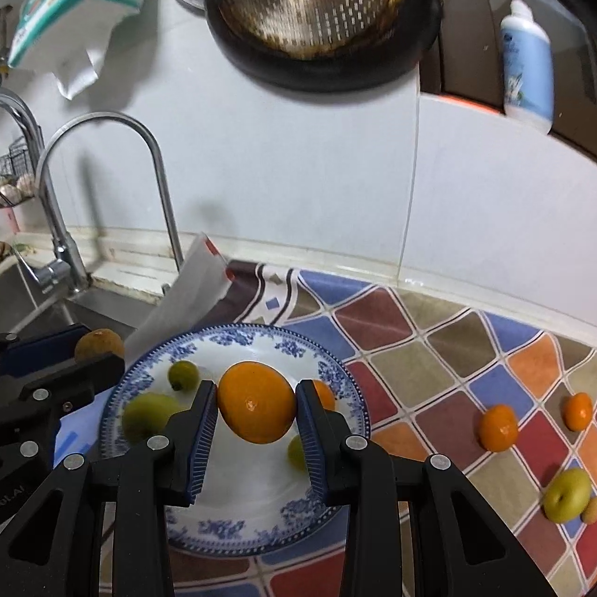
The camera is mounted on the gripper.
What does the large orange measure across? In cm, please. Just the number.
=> 3.7
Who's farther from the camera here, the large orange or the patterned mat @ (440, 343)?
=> patterned mat
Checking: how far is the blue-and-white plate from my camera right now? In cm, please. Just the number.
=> 14.9
